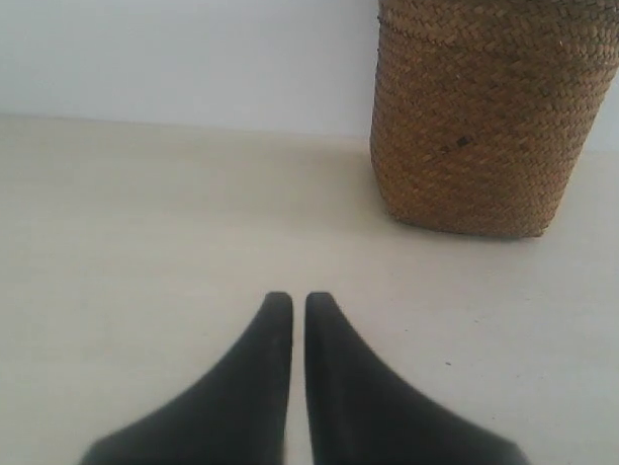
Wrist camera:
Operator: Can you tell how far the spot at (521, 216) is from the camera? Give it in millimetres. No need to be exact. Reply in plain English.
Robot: The distance between the lens and the spot at (521, 216) is 482 millimetres.
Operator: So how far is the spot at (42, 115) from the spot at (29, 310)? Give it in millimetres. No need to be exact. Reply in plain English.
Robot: The spot at (42, 115) and the spot at (29, 310) are 405 millimetres apart.
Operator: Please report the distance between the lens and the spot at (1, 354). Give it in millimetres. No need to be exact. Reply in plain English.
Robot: The z-distance from the camera to the spot at (1, 354) is 344 millimetres.
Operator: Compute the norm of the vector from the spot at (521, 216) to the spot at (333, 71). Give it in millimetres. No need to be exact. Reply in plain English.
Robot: The estimated distance from the spot at (333, 71) to the spot at (521, 216) is 306 millimetres.
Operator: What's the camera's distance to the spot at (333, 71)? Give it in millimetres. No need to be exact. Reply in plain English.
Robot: From where the picture was taken, the spot at (333, 71) is about 644 millimetres away.
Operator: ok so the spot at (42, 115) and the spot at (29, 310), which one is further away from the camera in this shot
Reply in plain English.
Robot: Out of the spot at (42, 115) and the spot at (29, 310), the one further from the camera is the spot at (42, 115).
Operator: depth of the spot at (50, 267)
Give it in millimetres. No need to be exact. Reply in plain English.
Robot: In this image, the depth of the spot at (50, 267) is roughly 420 millimetres.
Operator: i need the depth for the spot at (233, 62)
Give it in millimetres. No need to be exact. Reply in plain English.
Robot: The depth of the spot at (233, 62) is 637 millimetres.
